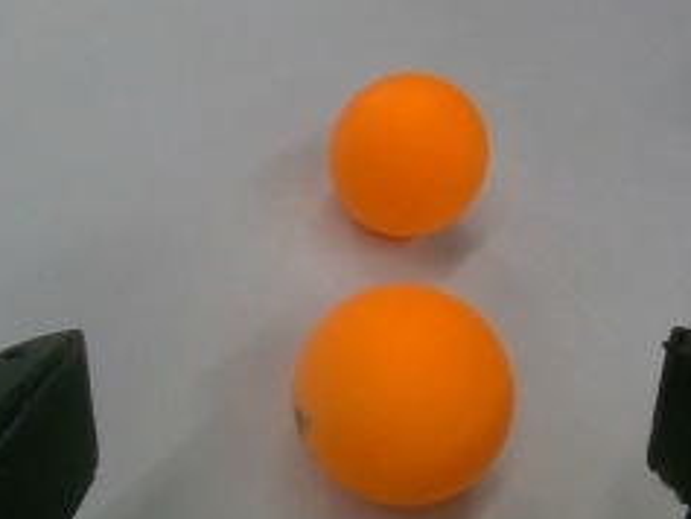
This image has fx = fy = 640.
Operator: need width of the orange ball at (403, 380)
Answer in a sentence.
Robot: I'd say 3.7 cm.
Operator: Find the depth of the orange ball at (403, 380). Tell me briefly.
Robot: Estimated at 10.0 cm.
